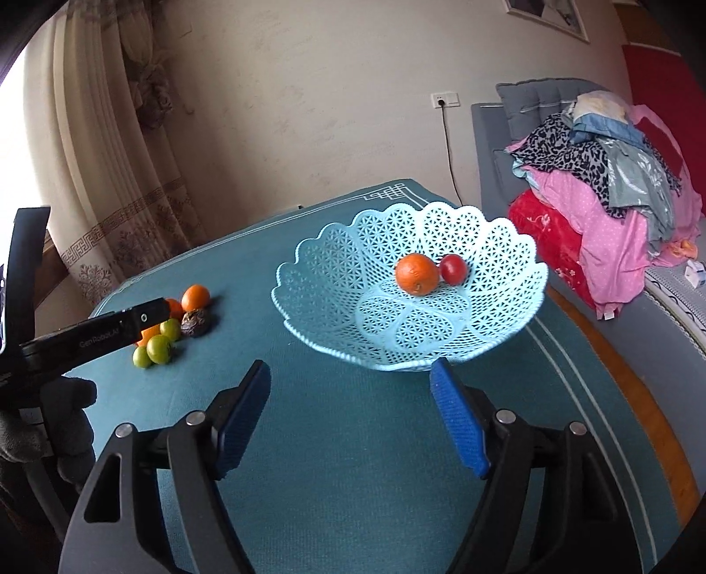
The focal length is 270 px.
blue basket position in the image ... (308, 269)
